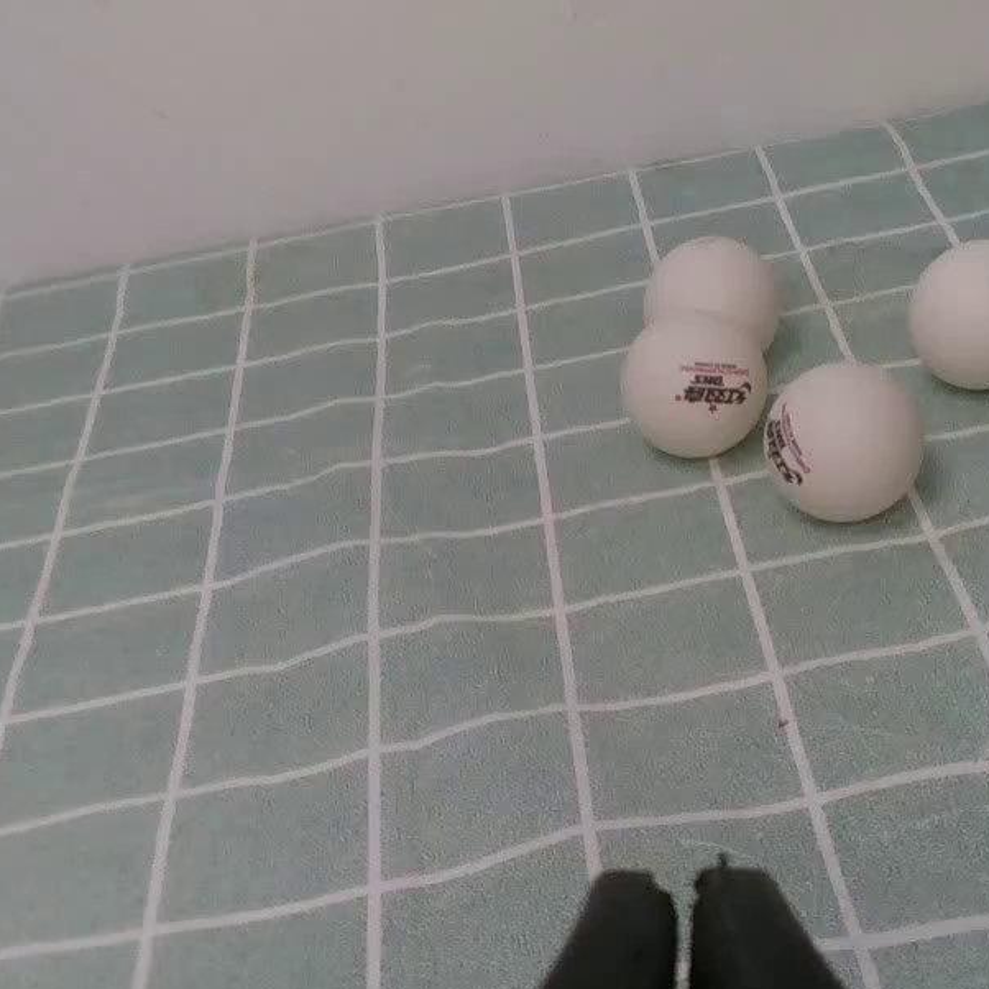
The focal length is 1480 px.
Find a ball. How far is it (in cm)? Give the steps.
Position in the image: (981, 314)
Edge pixels: (983, 240), (983, 388)
Size in pixels = 388 - 240 = 148 px
True size: about 3.9 cm
Distance = focal length * true size / size in pixels = 1480 * 3.9 / 148 = 39.0 cm
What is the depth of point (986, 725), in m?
0.32
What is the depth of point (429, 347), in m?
0.47
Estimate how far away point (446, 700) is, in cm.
34.6
